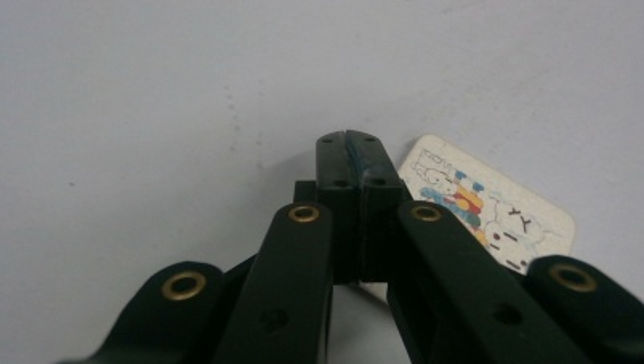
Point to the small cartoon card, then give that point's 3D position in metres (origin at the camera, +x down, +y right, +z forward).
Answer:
[487, 206], at (0.008, 0.056, 0.117)

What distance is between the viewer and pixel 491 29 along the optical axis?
0.513 feet

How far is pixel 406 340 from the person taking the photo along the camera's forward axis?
7.6 cm

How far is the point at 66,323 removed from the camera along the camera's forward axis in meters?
0.09

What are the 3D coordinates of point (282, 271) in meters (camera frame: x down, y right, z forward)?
(0.016, -0.007, 0.061)

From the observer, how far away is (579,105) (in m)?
0.14

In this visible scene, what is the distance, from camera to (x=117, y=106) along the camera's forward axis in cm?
11.7

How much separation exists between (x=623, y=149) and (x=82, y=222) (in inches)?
7.59

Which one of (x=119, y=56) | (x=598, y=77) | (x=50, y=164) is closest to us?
(x=50, y=164)

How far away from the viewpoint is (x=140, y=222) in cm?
10.1

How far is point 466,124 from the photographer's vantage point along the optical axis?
13.1 centimetres

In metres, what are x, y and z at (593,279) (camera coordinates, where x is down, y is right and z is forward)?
(0.017, 0.048, 0.061)

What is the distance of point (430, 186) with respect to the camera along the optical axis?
0.12 meters

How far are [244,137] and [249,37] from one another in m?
0.05

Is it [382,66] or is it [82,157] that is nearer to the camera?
[82,157]

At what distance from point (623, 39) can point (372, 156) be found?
162 mm

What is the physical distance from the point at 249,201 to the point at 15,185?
0.07 m

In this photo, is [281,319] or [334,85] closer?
[281,319]
